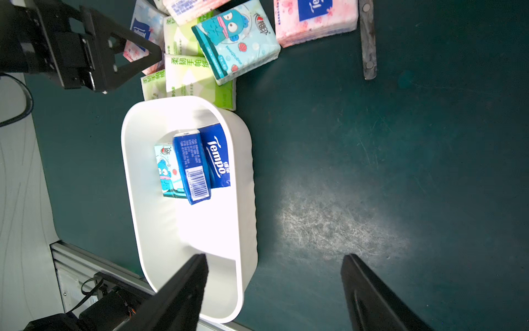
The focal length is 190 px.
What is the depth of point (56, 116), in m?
0.408
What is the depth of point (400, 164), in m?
0.187
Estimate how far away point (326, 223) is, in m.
0.223
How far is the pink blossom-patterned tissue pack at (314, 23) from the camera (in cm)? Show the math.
True size ≈ 7.4 cm
Opposite edges: (275, 23), (356, 23)
Size in pixels = 356 - 275 = 81 px
Depth = focal length · true size / size in pixels = 190 · 7.4 / 81 = 17.4 cm
